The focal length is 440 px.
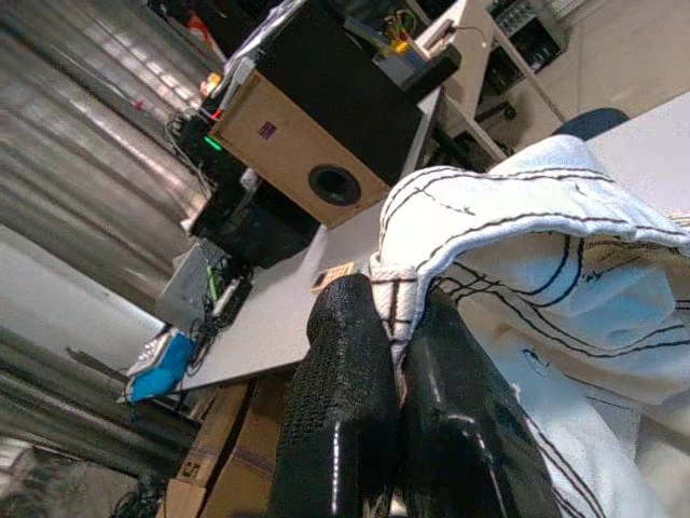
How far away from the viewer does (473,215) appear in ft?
0.27

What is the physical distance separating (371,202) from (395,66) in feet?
1.36

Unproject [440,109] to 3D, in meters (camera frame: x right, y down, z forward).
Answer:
(0.229, -0.371, 1.079)

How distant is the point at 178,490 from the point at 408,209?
1.37 meters

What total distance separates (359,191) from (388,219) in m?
0.82

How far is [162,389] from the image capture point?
3.910 feet

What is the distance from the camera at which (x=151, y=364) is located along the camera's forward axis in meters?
1.21

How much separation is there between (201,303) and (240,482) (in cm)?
51.8

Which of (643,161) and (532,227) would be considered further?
(643,161)

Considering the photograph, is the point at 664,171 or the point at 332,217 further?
the point at 332,217

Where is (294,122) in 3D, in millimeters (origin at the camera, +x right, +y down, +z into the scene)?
(-98, -255, 813)

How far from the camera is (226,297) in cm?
120.3

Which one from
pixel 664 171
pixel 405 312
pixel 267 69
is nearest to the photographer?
pixel 405 312

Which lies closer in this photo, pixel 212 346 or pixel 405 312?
pixel 405 312

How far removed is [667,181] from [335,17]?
874 mm

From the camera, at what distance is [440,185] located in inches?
3.68

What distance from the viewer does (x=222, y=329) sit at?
1209mm

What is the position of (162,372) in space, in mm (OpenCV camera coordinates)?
(-508, 310, 1198)

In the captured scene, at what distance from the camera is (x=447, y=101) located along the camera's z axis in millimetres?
1060

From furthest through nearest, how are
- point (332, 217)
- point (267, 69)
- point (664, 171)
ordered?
1. point (332, 217)
2. point (267, 69)
3. point (664, 171)

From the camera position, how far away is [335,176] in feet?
2.94

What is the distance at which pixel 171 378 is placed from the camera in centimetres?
120.2

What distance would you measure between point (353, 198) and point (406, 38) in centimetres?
49.5
